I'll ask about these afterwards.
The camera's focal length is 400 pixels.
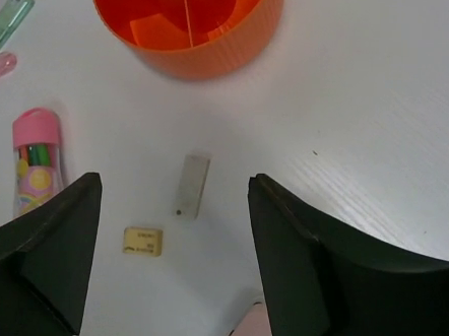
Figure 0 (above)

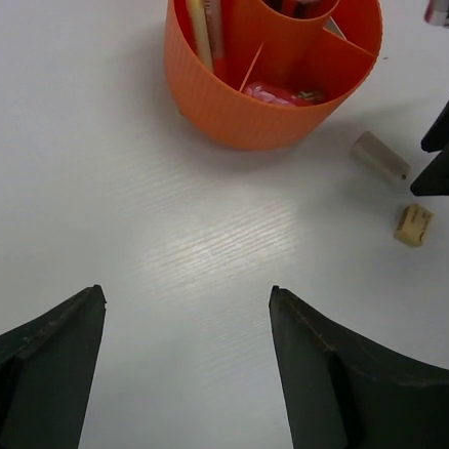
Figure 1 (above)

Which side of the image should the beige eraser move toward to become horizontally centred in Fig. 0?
Right.
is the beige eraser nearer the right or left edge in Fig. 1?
Right.
